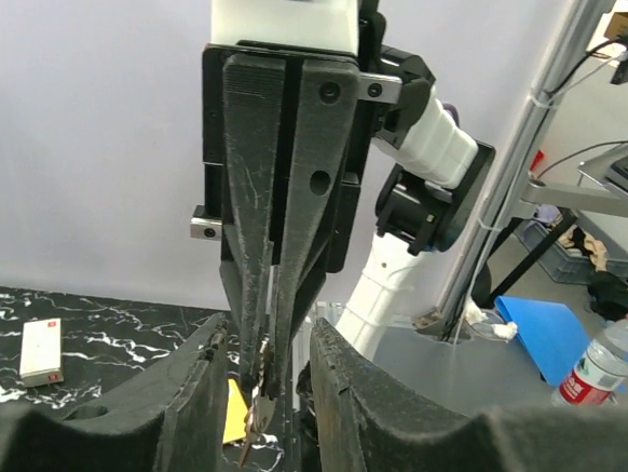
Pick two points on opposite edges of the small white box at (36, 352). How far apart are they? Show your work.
Actual size ~ 5.7 cm
Endpoints: (22, 353), (61, 351)
Size in the image = sqrt((61 - 22)**2 + (353 - 351)**2) = 39 px
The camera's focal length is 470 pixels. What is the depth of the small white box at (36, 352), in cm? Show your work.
Distance = focal length * actual size / size in the image = 470 * 5.7 / 39 = 68.7 cm
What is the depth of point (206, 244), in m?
0.837
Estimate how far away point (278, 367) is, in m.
0.172
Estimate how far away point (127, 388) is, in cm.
8.4
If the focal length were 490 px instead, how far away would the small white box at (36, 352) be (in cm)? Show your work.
Distance = focal length * actual size / size in the image = 490 * 5.7 / 39 = 71.6 cm
